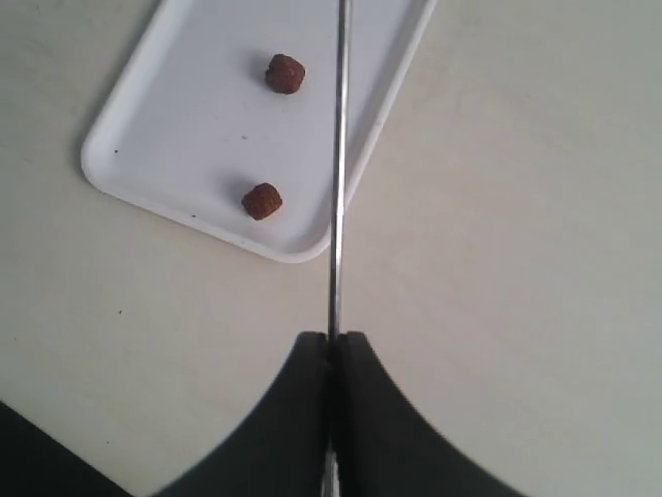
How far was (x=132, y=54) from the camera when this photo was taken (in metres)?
0.379

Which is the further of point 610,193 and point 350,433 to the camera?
point 610,193

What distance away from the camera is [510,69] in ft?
1.189

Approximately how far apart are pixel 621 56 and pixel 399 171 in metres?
0.174

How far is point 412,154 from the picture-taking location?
35.4 cm

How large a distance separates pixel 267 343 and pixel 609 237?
23.2 cm

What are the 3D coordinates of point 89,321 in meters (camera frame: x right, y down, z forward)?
(-0.161, 0.063, 0.346)

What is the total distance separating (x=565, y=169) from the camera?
344 mm

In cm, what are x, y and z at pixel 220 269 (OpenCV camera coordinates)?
(-7.4, 2.8, 34.7)

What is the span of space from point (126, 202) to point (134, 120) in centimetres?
6.2

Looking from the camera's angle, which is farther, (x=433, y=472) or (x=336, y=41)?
(x=336, y=41)

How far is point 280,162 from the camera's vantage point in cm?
36.0

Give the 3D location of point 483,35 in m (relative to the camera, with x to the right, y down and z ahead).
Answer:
(0.111, -0.139, 0.370)

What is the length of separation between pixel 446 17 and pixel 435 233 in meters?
0.162

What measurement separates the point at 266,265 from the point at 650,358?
0.247 m

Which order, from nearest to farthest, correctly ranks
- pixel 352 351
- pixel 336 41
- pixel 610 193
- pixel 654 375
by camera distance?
pixel 352 351
pixel 654 375
pixel 610 193
pixel 336 41

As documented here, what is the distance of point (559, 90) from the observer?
35.6 cm

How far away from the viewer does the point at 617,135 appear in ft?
1.138

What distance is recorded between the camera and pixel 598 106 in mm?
352

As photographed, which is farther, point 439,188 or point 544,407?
point 439,188

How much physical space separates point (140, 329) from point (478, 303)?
22.3 cm

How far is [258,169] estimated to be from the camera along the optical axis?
1.180ft

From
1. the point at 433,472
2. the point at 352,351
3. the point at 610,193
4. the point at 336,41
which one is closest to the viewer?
the point at 433,472
